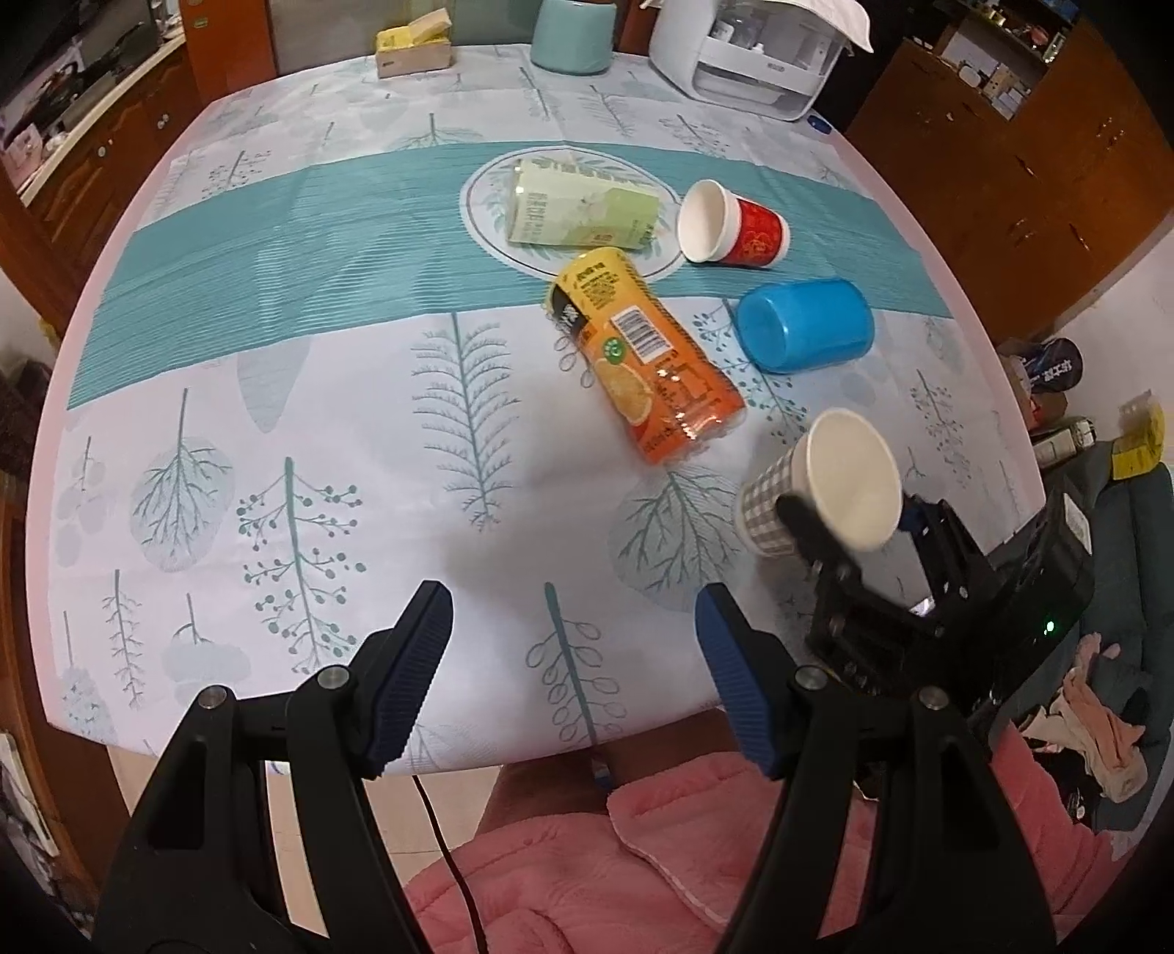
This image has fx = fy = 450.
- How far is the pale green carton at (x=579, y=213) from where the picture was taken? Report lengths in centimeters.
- It's 28.4 centimeters away.
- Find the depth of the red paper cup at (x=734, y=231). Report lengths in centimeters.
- 30.2 centimeters, roughly.
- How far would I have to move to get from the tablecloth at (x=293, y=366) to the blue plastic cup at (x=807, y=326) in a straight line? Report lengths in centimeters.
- I'd say 35.6 centimeters.
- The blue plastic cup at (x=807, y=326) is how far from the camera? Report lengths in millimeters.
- Depth: 278 millimeters.
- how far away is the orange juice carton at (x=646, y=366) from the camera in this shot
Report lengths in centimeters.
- 23.5 centimeters.
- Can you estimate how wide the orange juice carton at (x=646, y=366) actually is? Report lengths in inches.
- About 2.2 inches.
